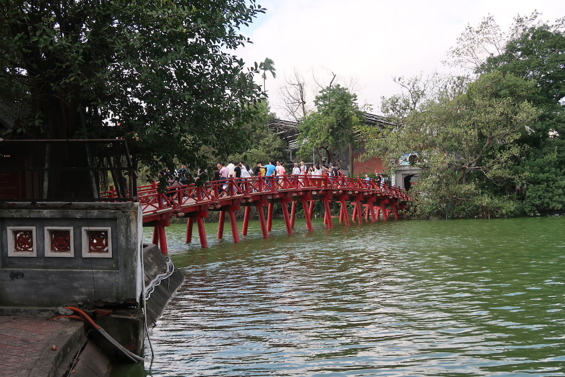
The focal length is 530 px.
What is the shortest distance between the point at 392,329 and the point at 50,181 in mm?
7117

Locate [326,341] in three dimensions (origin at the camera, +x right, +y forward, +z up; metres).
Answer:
(0.66, 7.89, -2.29)

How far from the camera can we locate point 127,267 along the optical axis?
23.4 ft

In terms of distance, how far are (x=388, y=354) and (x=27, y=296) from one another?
4990 mm

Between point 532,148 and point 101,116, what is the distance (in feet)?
103

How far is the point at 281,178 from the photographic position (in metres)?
27.3

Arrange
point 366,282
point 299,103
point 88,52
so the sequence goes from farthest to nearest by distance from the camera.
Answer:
point 299,103 > point 366,282 > point 88,52

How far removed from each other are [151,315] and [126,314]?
80.4 inches

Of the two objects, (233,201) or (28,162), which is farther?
(233,201)

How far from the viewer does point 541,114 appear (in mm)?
34625

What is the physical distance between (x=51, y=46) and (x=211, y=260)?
1008 centimetres

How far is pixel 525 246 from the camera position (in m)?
18.2

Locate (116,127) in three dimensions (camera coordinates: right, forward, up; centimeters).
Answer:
(-344, 1091, 125)

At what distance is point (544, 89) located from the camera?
1422 inches

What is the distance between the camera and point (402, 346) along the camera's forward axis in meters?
7.53

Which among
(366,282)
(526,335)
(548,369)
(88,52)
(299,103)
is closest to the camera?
(548,369)

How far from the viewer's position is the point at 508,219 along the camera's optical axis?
3194cm

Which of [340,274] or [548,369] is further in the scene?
[340,274]

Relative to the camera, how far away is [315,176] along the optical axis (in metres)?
30.1

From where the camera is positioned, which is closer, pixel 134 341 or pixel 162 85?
pixel 134 341

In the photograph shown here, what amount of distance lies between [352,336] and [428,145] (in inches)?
1090

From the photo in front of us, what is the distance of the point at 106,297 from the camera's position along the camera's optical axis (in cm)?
714

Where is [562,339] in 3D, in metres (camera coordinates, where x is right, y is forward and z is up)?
(4.03, 7.59, -2.16)
